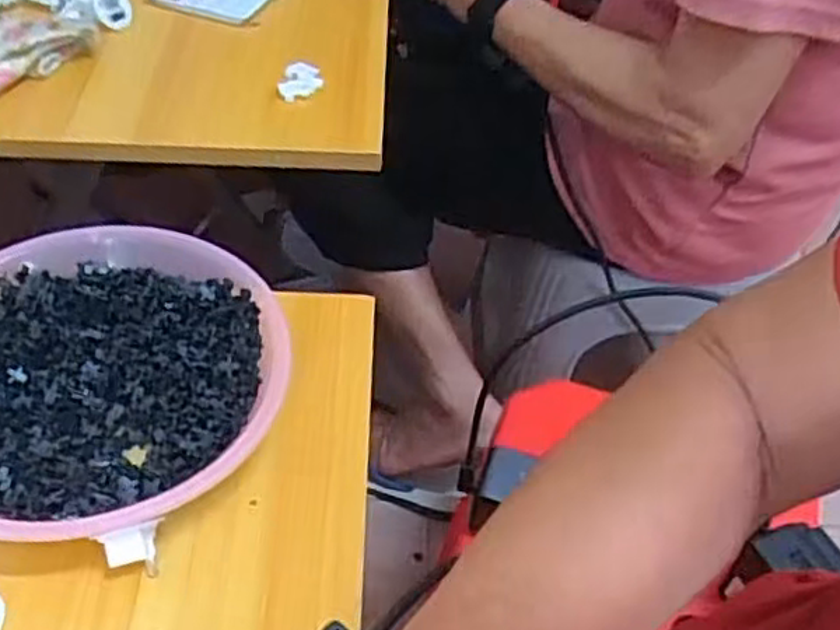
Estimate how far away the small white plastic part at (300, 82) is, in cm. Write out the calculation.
Endpoints: (277, 82), (324, 82)
Actual span ~ 3.5 cm
Apparent span = 324 - 277 = 47 px
Focal length ~ 890 px
Distance from the camera = focal length * actual span / apparent span = 890 * 3.5 / 47 = 66.3 cm
